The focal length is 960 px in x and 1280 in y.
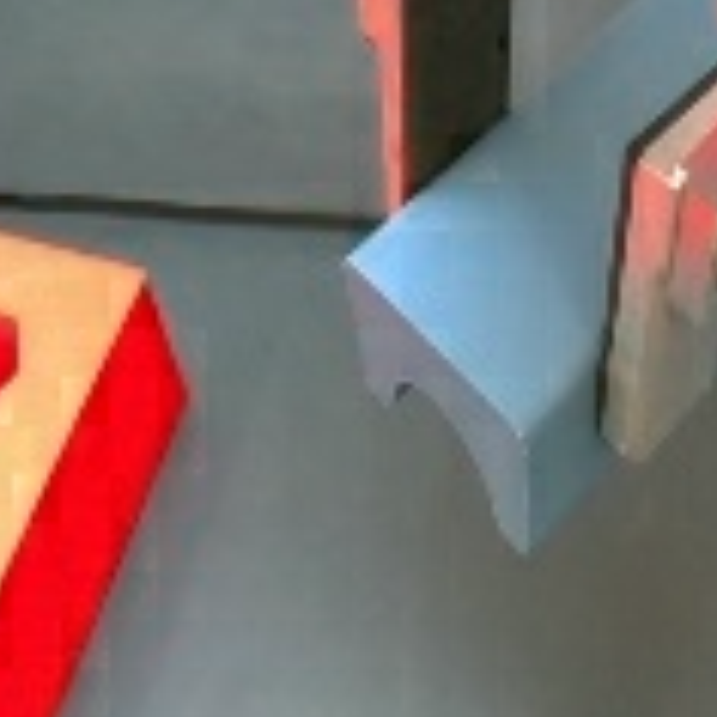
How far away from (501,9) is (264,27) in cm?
25.1

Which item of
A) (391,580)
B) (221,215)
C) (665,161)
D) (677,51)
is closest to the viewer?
(665,161)

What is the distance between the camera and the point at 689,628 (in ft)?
0.952

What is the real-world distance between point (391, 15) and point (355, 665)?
0.196 m

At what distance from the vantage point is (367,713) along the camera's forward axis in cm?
29.3

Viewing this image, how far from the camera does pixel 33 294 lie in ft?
1.082

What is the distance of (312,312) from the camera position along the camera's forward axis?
14.86 inches

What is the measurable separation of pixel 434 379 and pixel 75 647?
0.691 ft

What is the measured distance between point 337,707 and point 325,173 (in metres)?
0.167

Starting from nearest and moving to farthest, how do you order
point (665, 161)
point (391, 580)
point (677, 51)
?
point (665, 161) → point (677, 51) → point (391, 580)

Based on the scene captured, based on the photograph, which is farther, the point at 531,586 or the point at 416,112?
the point at 531,586

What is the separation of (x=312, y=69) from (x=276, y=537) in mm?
143

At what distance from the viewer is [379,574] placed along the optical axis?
31.7 cm

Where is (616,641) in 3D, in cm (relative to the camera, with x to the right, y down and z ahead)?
(8.2, 6.7, 29.2)

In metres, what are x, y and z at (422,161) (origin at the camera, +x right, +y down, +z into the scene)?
(0.010, -0.023, 0.153)

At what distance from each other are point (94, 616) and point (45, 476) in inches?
1.93

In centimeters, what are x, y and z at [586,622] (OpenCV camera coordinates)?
(7.3, 6.4, 29.6)

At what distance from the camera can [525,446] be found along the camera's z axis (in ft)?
0.430

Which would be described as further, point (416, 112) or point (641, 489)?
point (641, 489)

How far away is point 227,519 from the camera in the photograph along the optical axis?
33.6 cm

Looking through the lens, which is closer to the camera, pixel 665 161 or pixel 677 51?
pixel 665 161

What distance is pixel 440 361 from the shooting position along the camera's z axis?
0.459ft

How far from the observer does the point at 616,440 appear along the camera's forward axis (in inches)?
5.32
